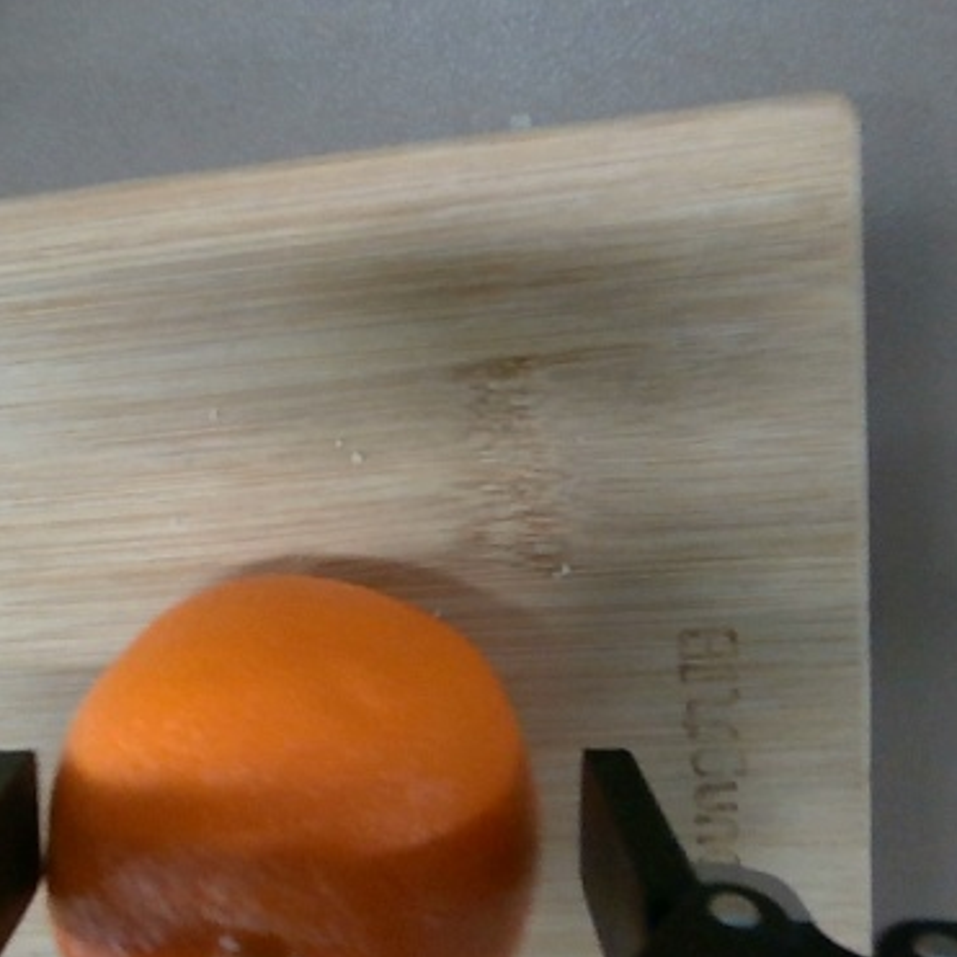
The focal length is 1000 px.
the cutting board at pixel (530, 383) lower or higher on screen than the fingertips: higher
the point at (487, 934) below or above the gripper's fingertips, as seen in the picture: below
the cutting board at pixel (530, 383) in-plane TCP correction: 3.5 centimetres right; 6.5 centimetres up
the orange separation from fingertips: 3.9 centimetres
